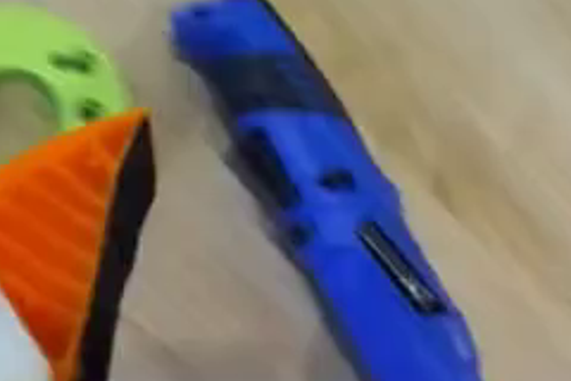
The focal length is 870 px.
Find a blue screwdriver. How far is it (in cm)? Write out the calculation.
Position in the image: (329, 194)
Edge pixels: (291, 255), (398, 197)
Apparent span = √((398 - 291)² + (255 - 197)²) = 122 px
Real span ≈ 4.9 cm
Distance from the camera = focal length × real span / apparent span = 870 × 4.9 / 122 = 34.9 cm
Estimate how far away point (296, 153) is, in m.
0.346
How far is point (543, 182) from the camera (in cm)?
44.2
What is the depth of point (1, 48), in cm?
32.2
